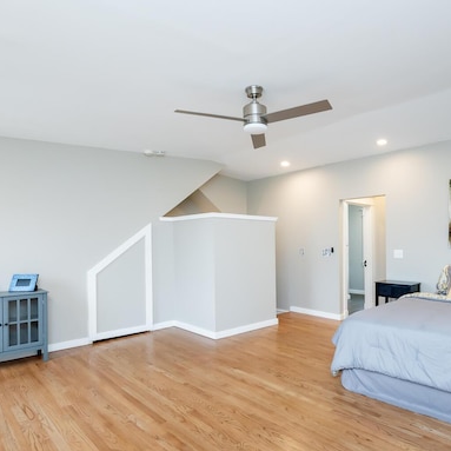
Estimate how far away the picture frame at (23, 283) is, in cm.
423.0
